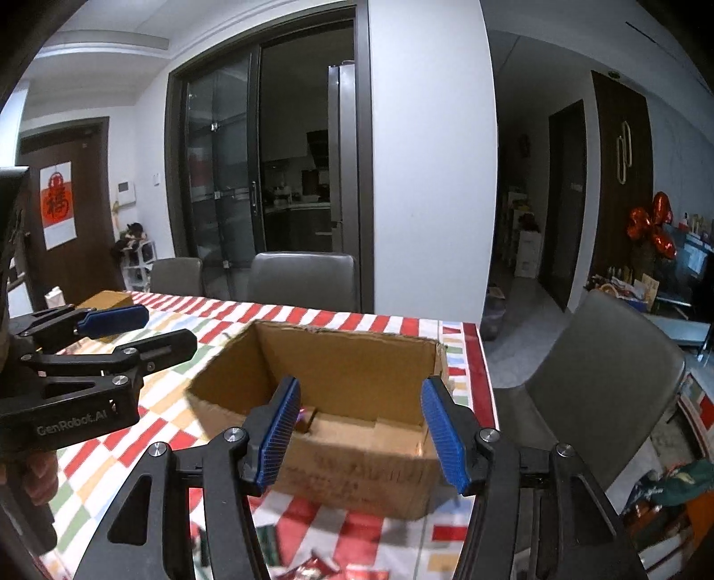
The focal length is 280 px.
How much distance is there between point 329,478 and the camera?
19.5 cm

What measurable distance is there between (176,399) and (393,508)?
39.2cm

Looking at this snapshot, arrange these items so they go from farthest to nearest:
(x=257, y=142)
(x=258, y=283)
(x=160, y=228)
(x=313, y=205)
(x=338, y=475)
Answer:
(x=313, y=205)
(x=160, y=228)
(x=257, y=142)
(x=258, y=283)
(x=338, y=475)

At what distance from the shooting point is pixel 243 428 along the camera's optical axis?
0.080 metres

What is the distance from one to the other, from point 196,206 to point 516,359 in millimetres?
2459

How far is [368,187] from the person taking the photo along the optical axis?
1.221m

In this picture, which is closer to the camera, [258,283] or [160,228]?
[258,283]

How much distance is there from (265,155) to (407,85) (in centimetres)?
299.3

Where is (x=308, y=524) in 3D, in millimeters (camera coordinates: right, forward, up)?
(-56, 221, -229)

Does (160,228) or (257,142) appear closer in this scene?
(257,142)

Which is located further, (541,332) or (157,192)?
(541,332)

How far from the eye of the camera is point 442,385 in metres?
0.110

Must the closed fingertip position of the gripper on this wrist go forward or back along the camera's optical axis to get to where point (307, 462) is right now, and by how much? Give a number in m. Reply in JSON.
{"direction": "forward", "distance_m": 0.060}

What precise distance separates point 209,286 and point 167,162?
1.035 meters

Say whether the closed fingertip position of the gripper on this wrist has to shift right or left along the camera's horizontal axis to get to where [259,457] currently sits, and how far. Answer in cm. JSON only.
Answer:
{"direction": "left", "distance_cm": 3.2}

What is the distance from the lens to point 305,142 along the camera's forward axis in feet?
10.065

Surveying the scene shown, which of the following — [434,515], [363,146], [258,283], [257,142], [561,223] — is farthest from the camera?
[561,223]

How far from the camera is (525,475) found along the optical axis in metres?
0.062

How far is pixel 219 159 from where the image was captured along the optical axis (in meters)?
1.441

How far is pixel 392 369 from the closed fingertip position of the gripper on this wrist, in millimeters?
181

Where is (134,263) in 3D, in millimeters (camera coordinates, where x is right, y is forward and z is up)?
(-1815, 1626, 348)

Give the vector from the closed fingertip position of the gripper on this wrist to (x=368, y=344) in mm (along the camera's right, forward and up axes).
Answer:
(7, 166, -4)

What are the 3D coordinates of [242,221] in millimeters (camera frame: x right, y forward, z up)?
(-768, 1608, 553)

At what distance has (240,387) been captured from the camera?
294 mm

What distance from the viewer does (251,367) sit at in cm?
31.7

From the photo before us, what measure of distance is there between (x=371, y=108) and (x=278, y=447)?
1.367 m

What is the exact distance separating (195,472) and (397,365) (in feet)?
0.834
